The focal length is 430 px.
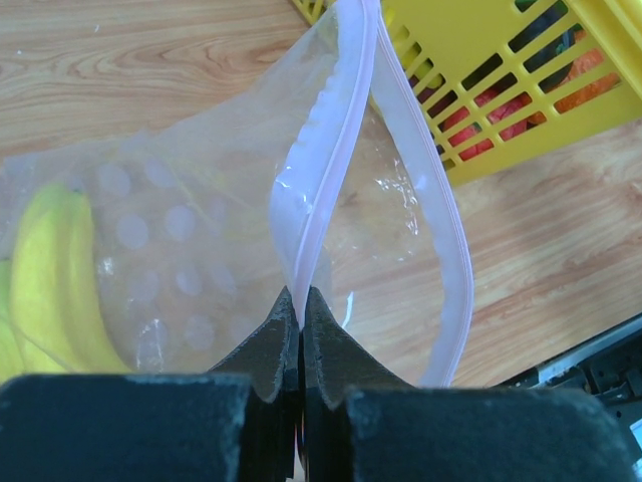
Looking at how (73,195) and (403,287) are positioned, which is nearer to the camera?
(73,195)

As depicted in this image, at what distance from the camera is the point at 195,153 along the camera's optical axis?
0.36 m

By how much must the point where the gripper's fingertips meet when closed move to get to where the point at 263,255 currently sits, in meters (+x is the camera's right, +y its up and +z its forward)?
(-0.041, 0.007, 0.208)

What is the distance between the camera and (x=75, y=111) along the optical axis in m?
0.34

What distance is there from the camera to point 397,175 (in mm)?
418

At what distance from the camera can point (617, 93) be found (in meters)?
0.22

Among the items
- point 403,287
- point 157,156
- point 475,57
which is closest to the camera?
point 475,57

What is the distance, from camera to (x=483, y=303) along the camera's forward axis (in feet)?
1.36

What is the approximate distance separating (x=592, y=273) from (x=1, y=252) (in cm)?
54.0

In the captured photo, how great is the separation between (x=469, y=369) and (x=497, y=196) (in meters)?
0.18

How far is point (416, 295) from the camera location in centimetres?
39.5

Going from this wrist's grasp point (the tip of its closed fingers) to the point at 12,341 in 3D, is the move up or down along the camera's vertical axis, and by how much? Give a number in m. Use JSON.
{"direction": "down", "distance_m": 0.045}

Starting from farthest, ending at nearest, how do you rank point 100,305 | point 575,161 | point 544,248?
point 575,161
point 544,248
point 100,305

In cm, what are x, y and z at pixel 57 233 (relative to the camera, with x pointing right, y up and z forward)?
(-18.6, 0.5, 29.7)

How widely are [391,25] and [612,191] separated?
342 mm

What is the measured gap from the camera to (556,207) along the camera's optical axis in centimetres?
46.7

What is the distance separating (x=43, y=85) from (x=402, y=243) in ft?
1.09

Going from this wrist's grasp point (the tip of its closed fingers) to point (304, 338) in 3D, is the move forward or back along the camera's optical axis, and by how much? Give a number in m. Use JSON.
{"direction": "back", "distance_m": 0.049}

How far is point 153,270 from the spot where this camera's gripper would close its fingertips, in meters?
0.22

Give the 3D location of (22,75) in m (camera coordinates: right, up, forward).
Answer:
(-0.240, 0.133, 0.337)

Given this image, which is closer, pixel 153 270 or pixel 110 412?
pixel 110 412

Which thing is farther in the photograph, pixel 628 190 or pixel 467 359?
pixel 628 190

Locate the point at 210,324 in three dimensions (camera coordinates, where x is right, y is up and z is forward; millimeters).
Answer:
(-85, -64, 330)

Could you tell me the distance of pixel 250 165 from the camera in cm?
37.0

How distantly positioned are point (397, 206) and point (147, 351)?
24.9 cm

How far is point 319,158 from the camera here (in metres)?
0.13
